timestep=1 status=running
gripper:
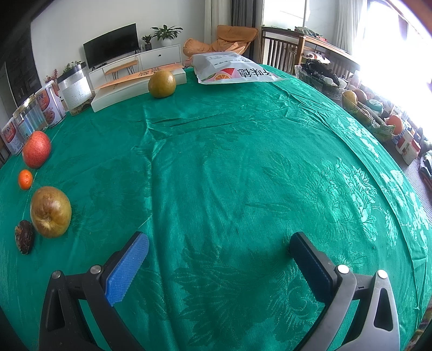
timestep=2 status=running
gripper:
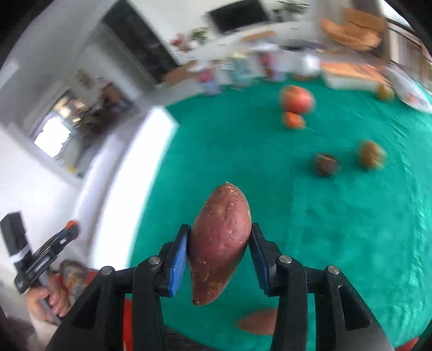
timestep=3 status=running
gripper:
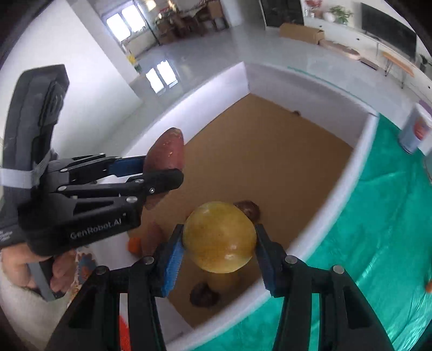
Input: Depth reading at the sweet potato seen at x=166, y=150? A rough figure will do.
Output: 15 cm
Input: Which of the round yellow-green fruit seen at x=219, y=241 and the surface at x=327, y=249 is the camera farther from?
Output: The surface at x=327, y=249
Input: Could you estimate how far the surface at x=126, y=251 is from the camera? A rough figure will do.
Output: 27 cm
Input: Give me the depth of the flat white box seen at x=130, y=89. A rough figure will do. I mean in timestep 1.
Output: 25 cm
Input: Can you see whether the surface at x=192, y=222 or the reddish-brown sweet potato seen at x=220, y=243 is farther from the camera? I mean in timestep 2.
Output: The surface at x=192, y=222
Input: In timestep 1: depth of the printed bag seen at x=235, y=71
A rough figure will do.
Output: 25 cm
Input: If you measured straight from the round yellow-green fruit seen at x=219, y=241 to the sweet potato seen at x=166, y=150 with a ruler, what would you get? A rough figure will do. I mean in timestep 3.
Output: 10 cm
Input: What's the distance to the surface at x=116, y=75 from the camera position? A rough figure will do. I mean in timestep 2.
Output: 279 cm
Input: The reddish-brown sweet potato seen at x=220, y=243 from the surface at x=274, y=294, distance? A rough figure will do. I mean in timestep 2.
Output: 4 cm
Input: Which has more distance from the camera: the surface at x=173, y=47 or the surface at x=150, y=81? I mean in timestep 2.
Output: The surface at x=150, y=81
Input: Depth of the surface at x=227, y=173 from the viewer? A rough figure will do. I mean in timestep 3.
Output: 30 cm
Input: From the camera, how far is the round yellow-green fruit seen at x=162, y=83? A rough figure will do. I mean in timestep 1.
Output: 23 cm
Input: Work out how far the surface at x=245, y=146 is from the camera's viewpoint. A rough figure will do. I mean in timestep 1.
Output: 17 cm
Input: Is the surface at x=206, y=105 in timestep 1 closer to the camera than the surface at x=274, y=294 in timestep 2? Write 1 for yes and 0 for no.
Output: 0
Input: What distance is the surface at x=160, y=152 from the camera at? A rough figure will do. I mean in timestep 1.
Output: 17 cm
